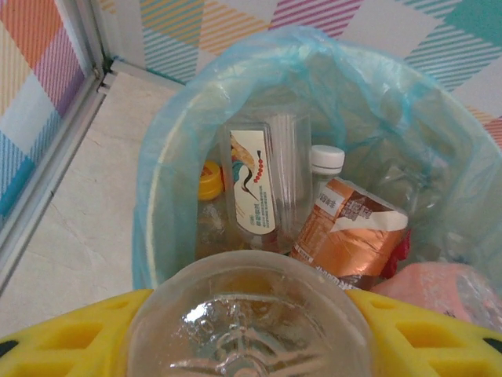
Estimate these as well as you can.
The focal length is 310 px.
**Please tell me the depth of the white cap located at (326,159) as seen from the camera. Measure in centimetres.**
Around 27.1 cm.

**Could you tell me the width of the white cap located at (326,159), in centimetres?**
About 2.9 cm across.

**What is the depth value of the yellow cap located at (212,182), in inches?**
The depth is 9.0 in.

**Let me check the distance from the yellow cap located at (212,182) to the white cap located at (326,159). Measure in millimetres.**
Around 107 mm, point to point.

